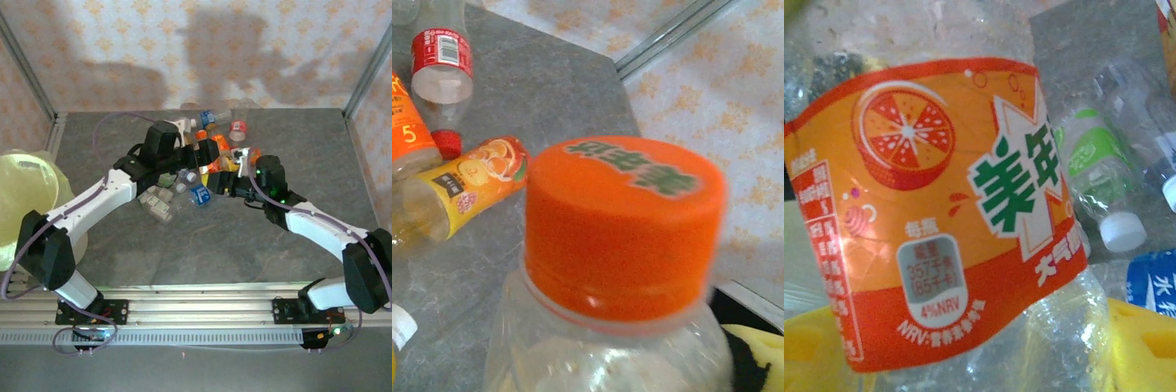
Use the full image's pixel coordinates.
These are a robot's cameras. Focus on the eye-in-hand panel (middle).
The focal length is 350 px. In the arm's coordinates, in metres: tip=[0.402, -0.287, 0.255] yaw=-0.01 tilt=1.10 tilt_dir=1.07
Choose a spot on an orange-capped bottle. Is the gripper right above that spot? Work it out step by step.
Orange-capped bottle: pixel (622, 223)
Going straight down, the gripper lands at: (551, 343)
Error right in the image ≈ -0.008 m (measured in the arm's xy plane; from this camera angle, the point appears right of the landing spot)
Error up in the image ≈ 0.021 m
Image right, in the arm's axes = (cos(yaw), sin(yaw)) = (cos(-0.01), sin(-0.01)) = (1.000, -0.010)
Image up, in the arm's axes = (-sin(yaw), cos(yaw)) = (0.010, 1.000)
Move = error right × image right + error up × image up = -0.008 × (1.000, -0.010) + 0.021 × (0.010, 1.000) = (-0.008, 0.021) m
Target = tip + move = (0.402, -0.287) + (-0.008, 0.021) = (0.394, -0.266) m
Length of the move = √((-0.008)² + 0.021²) = 0.022 m
Lined up (within 0.02 m)? 0.022 ≥ 0.02, so no
